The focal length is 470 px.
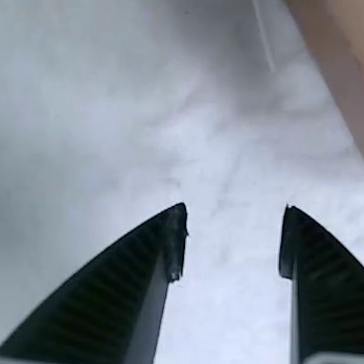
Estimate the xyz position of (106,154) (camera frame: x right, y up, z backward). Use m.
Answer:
(-0.026, 0.010, -0.167)

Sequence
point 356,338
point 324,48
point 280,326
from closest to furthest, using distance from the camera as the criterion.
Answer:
point 356,338 → point 324,48 → point 280,326

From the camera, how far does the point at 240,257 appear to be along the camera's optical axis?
0.178m

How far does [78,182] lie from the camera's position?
0.170 metres

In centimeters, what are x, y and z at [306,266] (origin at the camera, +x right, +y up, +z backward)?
(2.9, -2.0, -10.9)

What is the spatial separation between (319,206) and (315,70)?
5.0 centimetres

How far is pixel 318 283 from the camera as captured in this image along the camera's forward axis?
103mm

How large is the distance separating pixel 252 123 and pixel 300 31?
0.034 metres

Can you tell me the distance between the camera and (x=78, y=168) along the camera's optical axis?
0.168m

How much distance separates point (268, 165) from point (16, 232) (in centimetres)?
9.4

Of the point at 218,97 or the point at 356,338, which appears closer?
the point at 356,338

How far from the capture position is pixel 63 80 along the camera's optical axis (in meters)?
0.160

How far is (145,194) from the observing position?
17.0 cm

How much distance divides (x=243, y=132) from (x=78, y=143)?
5.7cm

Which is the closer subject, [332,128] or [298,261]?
[298,261]

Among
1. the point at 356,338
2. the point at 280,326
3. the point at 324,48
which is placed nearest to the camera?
the point at 356,338

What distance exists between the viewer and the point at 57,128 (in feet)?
0.540

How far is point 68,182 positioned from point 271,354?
104 mm

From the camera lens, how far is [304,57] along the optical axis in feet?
0.516

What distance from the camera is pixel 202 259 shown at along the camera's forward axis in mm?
178

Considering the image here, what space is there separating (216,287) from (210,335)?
20 mm

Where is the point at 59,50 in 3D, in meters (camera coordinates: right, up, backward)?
(-0.040, 0.043, -0.158)
